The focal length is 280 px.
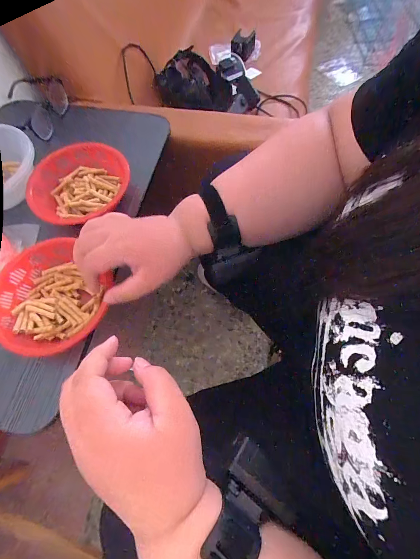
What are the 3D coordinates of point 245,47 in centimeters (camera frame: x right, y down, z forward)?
(12.1, -78.8, 93.1)

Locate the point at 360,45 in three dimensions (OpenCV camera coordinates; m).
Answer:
(1.024, -1.590, 1.867)

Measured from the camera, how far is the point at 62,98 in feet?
1.865

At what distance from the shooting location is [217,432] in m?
0.413

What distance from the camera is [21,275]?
395 millimetres

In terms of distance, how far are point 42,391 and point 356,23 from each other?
2849 millimetres

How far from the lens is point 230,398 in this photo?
0.447 meters

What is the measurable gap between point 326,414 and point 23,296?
1.345 ft

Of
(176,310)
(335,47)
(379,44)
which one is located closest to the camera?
(176,310)

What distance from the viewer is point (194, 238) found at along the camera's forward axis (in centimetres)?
32.9

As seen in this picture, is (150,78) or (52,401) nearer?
(52,401)

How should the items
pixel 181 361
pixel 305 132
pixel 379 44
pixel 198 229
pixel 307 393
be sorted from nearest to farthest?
pixel 198 229 < pixel 305 132 < pixel 307 393 < pixel 181 361 < pixel 379 44

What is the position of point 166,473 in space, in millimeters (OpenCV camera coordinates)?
(-32, 141, 199)

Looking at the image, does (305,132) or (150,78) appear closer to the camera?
(305,132)

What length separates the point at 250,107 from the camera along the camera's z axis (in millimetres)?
876

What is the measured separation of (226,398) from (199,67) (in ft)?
2.824

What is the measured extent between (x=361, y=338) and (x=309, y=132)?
0.303m

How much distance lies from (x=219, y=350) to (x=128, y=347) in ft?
0.908

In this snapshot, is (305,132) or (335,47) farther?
(335,47)

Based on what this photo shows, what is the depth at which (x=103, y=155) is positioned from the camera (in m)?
0.456

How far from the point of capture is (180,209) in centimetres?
34.2

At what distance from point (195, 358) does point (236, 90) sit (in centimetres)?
84.2

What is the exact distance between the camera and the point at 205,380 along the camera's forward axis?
2.645 ft
